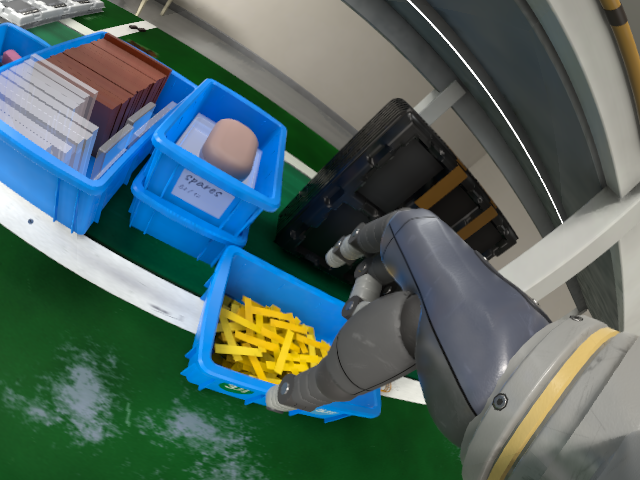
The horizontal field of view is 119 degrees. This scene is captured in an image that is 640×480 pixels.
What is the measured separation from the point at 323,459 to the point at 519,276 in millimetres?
288

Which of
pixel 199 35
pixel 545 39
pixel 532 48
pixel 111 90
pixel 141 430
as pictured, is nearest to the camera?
pixel 545 39

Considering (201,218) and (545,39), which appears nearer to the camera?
(545,39)

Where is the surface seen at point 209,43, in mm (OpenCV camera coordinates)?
(-1305, -2321, 2983)

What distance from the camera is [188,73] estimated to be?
1.986ft

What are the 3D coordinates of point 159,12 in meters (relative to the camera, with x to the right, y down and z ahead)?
(-1.934, -2.742, 2.662)

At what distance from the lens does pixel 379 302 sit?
0.103 m

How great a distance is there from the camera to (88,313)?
8.63 inches

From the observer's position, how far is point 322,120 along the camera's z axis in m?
3.797

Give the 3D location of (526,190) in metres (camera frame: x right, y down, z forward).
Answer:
(0.564, -0.135, 0.708)

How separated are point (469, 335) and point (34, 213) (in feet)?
1.199

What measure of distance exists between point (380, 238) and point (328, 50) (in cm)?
417.9

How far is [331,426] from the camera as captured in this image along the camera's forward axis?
32.4cm

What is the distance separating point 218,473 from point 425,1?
53.5cm

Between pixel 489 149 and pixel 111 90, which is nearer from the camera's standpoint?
pixel 111 90

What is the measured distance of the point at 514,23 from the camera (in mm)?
154

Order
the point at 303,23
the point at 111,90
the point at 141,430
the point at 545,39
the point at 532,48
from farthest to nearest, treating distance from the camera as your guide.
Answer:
the point at 303,23 > the point at 111,90 > the point at 141,430 > the point at 532,48 > the point at 545,39

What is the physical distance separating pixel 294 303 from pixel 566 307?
344.2 cm

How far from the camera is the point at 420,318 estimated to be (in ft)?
0.289

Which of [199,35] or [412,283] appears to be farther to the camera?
[199,35]

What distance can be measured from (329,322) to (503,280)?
1.036 feet

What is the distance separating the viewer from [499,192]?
395.9 centimetres

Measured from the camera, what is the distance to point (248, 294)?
0.343 meters
